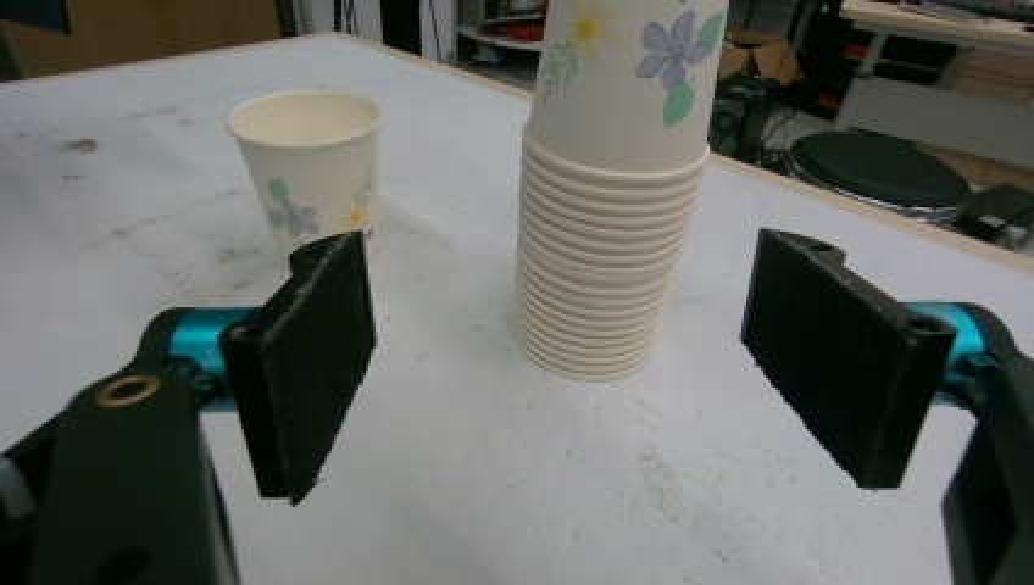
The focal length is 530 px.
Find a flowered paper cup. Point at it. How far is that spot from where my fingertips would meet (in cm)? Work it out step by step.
Where the fingertips would meet: pixel (558, 322), depth ≈ 11.2 cm
Flowered paper cup: pixel (618, 120), depth ≈ 17.2 cm
Forward = object depth − fingertip depth = 17.2 − 11.2 = 6.0 cm
Right of the fingertips ≈ 2.4 cm
Down from the fingertips ≈ -6.2 cm
Distance = √(forward² + right² + down²) = √(6.0² + 2.4² + (-6.2)²) = 9.0 cm
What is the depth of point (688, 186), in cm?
19.2
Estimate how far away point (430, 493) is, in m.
0.191
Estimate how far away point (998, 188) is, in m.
1.835
